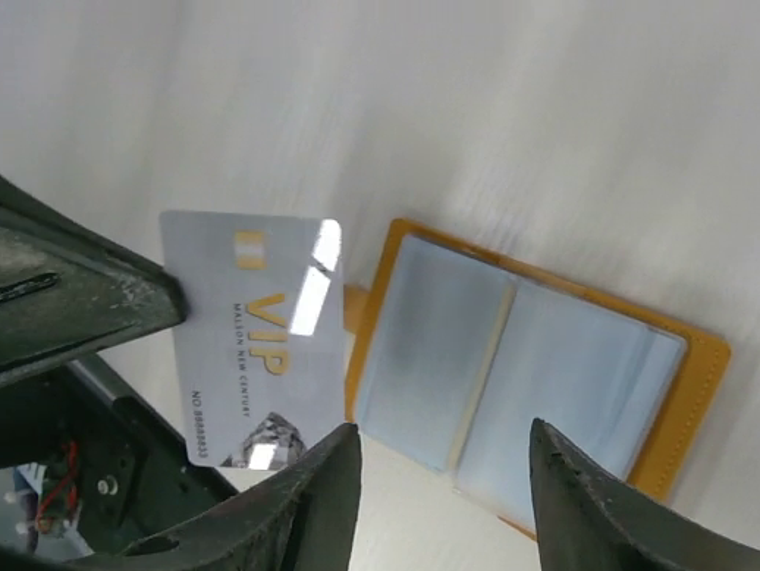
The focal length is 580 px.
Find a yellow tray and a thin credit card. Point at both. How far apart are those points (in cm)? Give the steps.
Yellow tray: at (658, 466), depth ≈ 20.7 cm
Thin credit card: at (260, 341), depth ≈ 17.0 cm
Offset in the image plane ≈ 13.7 cm
Depth offset = 20.7 - 17.0 = 3.7 cm
Straight-line distance = sqrt(offset in the image plane^2 + depth offset^2) = sqrt(13.7^2 + 3.7^2) = 14.2 cm
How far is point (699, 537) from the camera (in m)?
0.08
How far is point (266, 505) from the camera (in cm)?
9.1
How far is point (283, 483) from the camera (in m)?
0.10
